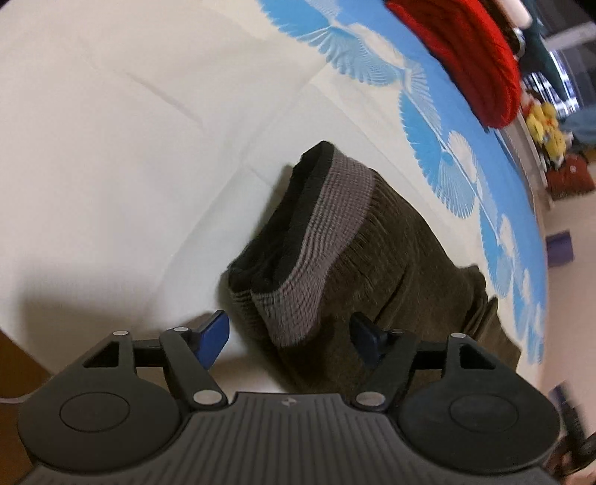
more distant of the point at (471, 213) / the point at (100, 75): The point at (471, 213)
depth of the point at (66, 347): 11.2 cm
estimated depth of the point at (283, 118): 22.2 cm
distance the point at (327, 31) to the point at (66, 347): 44.6 cm
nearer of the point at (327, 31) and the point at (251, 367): The point at (251, 367)
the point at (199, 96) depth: 18.0 cm
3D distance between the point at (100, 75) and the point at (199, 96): 8.4 cm
